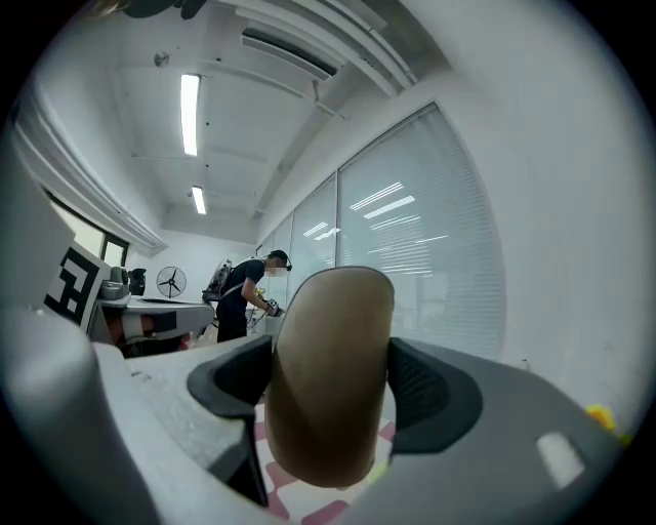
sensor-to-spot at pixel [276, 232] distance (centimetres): 297.3
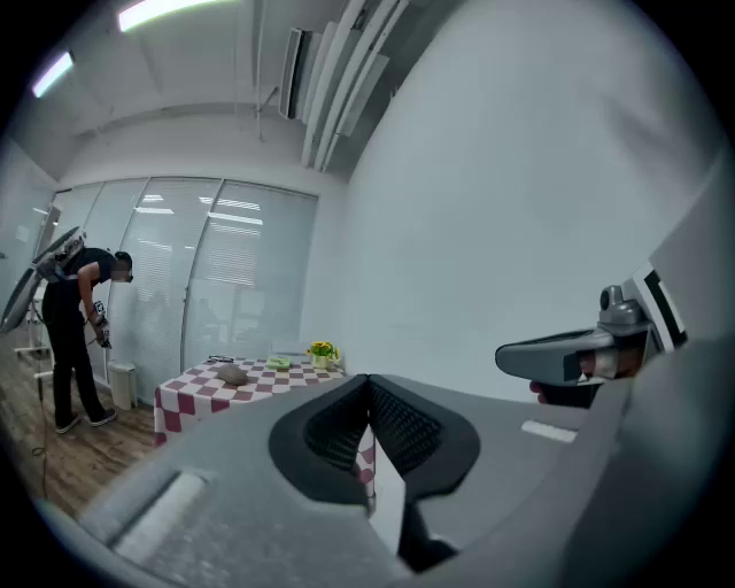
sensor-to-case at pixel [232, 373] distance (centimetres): 54.6
